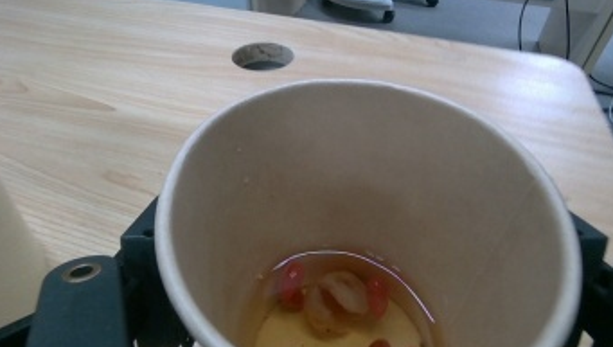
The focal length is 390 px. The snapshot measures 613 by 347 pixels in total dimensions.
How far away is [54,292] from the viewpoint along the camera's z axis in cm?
5.9

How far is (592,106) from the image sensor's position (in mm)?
272

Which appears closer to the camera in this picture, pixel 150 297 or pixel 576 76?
pixel 150 297

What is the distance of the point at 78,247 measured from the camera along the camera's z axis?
17.6 cm

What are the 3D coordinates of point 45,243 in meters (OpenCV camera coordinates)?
(-0.118, 0.032, 0.178)

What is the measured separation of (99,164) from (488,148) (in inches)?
7.96

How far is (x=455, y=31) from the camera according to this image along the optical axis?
5.643 ft

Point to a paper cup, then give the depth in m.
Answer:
[369, 247], 0.133 m

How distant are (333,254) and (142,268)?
3.05 inches

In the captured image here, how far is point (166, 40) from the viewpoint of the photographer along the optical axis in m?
0.33

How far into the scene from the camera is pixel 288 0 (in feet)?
5.68

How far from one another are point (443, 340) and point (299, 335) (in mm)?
40

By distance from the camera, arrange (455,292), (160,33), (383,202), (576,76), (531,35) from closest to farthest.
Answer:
(455,292) < (383,202) < (576,76) < (160,33) < (531,35)

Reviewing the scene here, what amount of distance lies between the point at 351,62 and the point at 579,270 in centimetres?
26.8

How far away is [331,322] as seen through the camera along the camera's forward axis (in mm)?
117

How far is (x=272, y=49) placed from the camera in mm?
323

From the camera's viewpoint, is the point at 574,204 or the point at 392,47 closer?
the point at 574,204

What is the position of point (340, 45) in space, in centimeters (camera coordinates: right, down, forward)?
(2.9, -10.9, 33.1)
